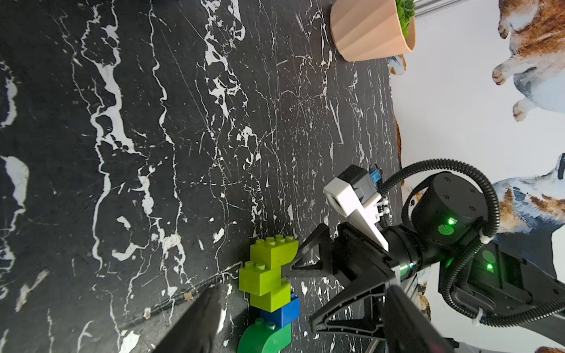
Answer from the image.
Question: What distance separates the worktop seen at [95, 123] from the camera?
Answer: The depth is 0.196 m.

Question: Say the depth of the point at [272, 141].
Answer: About 0.333 m.

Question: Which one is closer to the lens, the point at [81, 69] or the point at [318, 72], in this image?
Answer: The point at [81, 69].

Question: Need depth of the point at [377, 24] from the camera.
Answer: It's about 0.397 m away.

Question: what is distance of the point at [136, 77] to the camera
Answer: I'd estimate 0.216 m.

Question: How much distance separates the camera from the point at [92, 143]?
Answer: Maybe 0.194 m.

